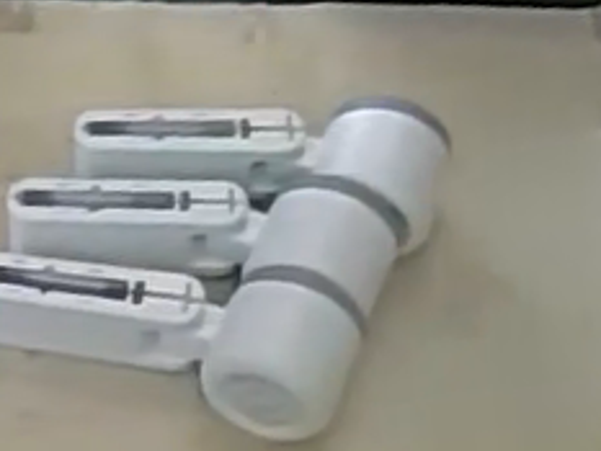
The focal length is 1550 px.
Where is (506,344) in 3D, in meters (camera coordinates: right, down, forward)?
(0.093, 0.054, 0.711)

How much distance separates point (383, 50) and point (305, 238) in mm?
168

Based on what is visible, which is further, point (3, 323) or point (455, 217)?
point (455, 217)

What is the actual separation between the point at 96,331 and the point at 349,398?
114mm

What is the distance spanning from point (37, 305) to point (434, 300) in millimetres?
185

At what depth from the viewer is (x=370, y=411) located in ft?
2.216

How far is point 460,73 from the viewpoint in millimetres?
797

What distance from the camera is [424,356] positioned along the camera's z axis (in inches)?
27.45

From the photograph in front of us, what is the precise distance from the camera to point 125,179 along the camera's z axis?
0.688 m

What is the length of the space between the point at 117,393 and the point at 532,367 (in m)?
0.188

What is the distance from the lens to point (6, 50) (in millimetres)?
772

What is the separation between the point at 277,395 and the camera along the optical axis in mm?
637

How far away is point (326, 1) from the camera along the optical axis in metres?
0.818

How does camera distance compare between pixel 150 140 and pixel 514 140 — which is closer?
pixel 150 140

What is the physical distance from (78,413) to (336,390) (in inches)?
4.33

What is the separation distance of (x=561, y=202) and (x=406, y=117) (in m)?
0.103

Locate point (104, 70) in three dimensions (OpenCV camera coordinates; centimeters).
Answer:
(-9.7, -7.6, 76.6)

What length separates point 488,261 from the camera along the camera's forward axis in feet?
2.408

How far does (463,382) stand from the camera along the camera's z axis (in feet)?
2.284

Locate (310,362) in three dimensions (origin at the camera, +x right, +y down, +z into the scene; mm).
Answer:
(4, 56, 639)
